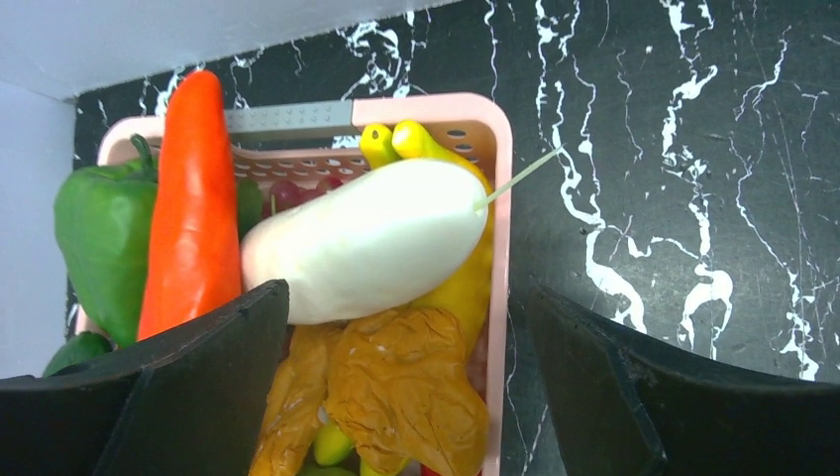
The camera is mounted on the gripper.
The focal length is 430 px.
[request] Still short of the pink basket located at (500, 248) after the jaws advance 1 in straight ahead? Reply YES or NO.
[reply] NO
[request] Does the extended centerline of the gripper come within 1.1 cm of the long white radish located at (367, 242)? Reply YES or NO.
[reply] NO
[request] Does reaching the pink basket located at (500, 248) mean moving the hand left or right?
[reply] right
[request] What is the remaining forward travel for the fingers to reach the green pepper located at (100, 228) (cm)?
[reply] about 3.0 cm
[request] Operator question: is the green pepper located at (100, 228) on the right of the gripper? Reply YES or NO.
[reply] NO
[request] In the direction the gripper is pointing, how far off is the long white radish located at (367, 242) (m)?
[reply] about 0.008 m
